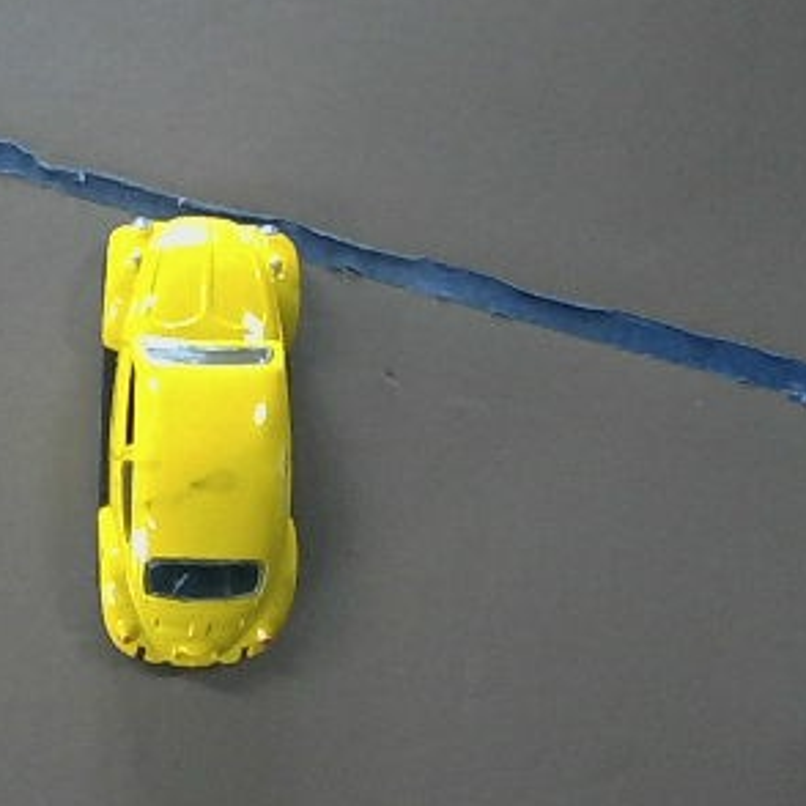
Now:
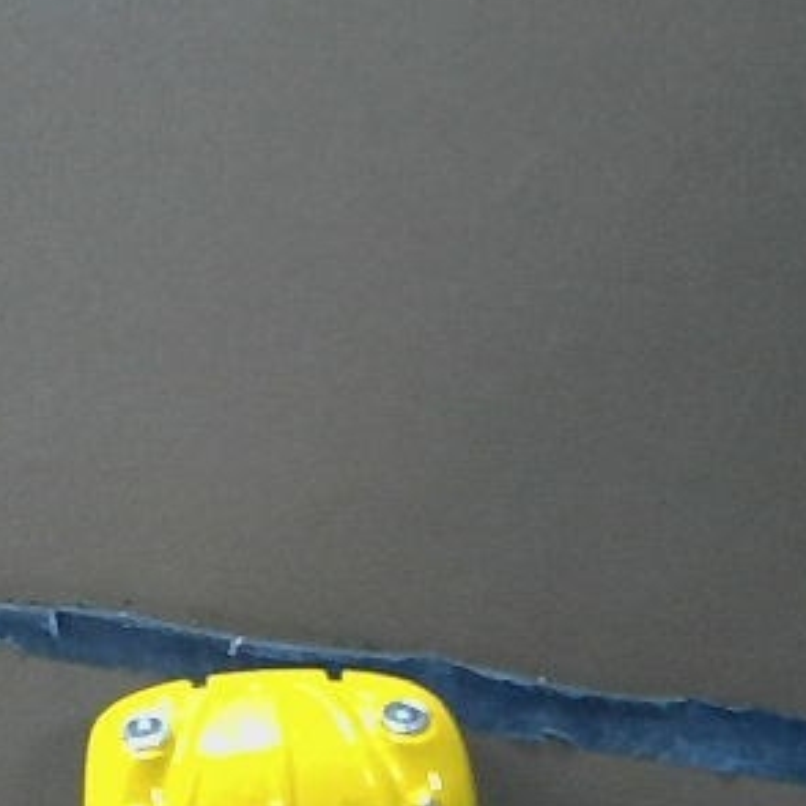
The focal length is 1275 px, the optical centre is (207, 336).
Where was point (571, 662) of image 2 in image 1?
[364, 231]
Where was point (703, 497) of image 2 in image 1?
[443, 154]
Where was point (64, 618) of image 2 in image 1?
[88, 176]
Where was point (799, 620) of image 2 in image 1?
[489, 224]
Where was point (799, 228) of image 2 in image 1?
[510, 21]
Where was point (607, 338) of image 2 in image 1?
[400, 65]
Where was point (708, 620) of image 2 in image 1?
[440, 218]
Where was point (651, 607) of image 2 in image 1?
[409, 208]
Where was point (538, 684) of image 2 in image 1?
[345, 240]
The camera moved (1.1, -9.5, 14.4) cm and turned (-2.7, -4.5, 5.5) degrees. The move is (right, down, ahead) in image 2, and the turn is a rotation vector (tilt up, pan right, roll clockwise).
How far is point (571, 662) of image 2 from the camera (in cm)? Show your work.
In image 1: (364, 231)
Lens distortion: small
Corrected for the turn = (364, 231) rotated by (2.7, 4.5, -5.5) degrees = (454, 149)
Disparity in y = 149 - 662 = -513 px
Pixels from centre = 149 - 336 = -187 px
Depth = (focal length * move down - pixels from centre * move ahead) / disparity = (1275 * (-9.5) - (-187) * 14.4) / (-513) = (-12112.5 - (-2692.8)) / (-513) = -9419.7 / (-513) = 18.4 cm
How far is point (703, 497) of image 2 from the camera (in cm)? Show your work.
In image 1: (443, 154)
Lens distortion: small
Corrected for the turn = (443, 154) rotated by (2.7, 4.5, -5.5) degrees = (529, 61)
Disparity in y = 61 - 497 = -436 px
Pixels from centre = 61 - 336 = -275 px
Depth = (focal length * move down - pixels from centre * move ahead) / disparity = (1275 * (-9.5) - (-275) * 14.4) / (-436) = (-12112.5 - (-3960)) / (-436) = -8152.5 / (-436) = 18.7 cm
